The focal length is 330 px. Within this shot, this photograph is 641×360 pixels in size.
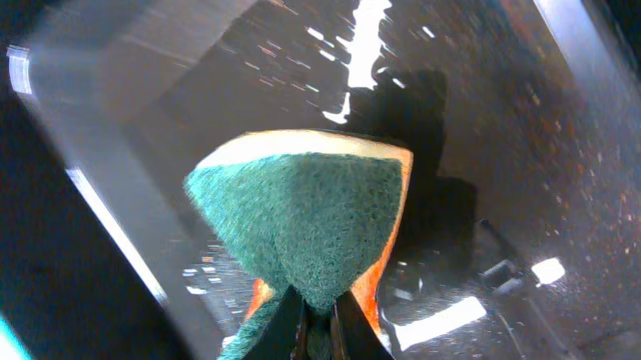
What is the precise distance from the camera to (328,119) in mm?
104

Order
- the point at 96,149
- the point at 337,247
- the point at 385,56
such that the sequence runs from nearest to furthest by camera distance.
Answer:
1. the point at 337,247
2. the point at 385,56
3. the point at 96,149

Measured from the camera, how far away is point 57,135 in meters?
0.126

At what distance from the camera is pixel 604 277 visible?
9.7cm

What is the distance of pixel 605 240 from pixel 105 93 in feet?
0.562

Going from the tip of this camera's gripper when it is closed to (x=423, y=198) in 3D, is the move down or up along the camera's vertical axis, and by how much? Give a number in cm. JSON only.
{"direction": "up", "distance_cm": 2.9}

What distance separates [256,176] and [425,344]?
0.277 feet

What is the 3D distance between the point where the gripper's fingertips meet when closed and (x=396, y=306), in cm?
3.4

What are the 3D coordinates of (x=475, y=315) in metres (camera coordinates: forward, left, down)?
(0.107, -0.052, 0.045)

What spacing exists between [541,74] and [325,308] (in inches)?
3.38

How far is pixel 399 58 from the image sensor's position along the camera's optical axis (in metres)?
0.096

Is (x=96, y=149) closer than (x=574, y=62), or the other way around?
(x=574, y=62)

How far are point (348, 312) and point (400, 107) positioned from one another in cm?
6.1

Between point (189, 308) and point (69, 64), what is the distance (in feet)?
0.338

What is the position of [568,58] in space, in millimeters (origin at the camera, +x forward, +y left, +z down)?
(88, -68, -33)

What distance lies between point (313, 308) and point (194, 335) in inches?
3.21

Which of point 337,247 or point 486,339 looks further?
point 486,339

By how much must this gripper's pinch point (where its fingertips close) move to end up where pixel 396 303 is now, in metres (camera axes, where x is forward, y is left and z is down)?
(0.017, -0.027, 0.008)

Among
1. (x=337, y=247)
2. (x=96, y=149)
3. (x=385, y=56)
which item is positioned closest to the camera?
(x=337, y=247)

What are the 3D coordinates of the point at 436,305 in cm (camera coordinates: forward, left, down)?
(10.9, -4.0, 4.3)

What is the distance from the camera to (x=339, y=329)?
6.7 centimetres

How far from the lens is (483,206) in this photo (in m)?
0.100

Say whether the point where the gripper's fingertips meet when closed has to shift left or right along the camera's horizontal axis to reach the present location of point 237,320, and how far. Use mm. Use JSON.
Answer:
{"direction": "left", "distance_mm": 31}

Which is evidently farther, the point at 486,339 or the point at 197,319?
the point at 197,319

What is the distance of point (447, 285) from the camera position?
107 millimetres

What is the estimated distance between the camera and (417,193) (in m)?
0.103

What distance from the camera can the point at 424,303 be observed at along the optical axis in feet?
0.359
